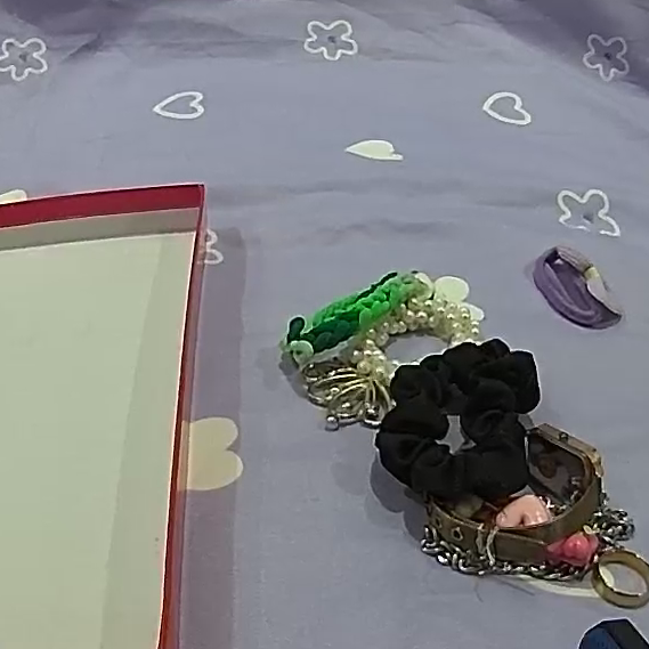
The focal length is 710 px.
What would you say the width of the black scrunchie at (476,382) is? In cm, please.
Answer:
5.1 cm
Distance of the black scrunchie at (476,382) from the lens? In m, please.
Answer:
0.261 m
